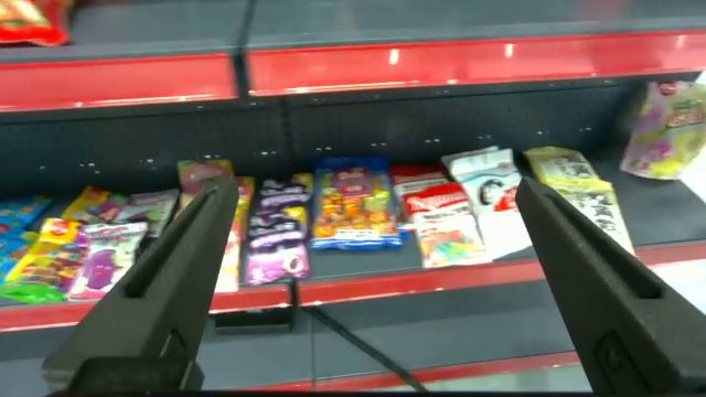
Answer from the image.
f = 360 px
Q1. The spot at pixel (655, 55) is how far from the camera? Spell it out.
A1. thirty-six centimetres

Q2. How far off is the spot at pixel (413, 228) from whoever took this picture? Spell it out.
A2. sixty-eight centimetres

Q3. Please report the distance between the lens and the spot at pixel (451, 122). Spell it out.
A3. seventy-seven centimetres

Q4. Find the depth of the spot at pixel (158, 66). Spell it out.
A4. thirty-two centimetres

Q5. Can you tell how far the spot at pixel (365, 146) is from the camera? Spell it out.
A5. seventy-nine centimetres

